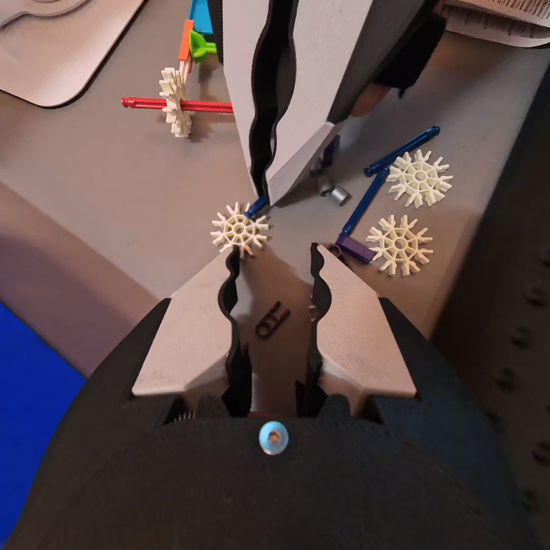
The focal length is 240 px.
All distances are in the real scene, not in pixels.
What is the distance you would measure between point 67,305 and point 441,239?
247mm

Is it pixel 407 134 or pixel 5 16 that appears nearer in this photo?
pixel 407 134

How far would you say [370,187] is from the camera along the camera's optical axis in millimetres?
152

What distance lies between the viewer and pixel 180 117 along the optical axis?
158mm

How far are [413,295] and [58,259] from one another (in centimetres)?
23.8

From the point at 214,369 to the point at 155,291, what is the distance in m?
0.111

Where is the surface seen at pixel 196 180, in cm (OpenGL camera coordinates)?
(-5.6, 6.8, -16.9)

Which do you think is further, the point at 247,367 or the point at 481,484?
the point at 247,367

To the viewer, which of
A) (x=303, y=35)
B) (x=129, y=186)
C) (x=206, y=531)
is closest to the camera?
(x=206, y=531)

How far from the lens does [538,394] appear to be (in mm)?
110

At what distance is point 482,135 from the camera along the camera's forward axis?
0.156 meters

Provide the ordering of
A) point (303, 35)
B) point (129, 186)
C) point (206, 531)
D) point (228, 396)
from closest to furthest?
point (206, 531), point (303, 35), point (228, 396), point (129, 186)

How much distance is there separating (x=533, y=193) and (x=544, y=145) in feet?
0.109

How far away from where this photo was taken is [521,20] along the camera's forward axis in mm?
151

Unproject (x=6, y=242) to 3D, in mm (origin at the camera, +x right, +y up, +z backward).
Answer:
(-196, 24, -174)

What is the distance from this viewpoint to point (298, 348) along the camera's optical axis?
5.66 inches

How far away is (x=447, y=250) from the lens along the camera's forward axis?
0.145 metres

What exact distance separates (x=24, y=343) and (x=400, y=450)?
19.8 centimetres

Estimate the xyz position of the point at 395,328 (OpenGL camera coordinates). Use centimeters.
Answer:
(4.0, -1.8, -7.9)

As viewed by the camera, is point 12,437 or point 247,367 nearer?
point 12,437

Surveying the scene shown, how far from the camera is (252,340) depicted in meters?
0.147

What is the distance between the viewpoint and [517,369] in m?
0.113

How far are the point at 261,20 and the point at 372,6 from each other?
0.139 feet
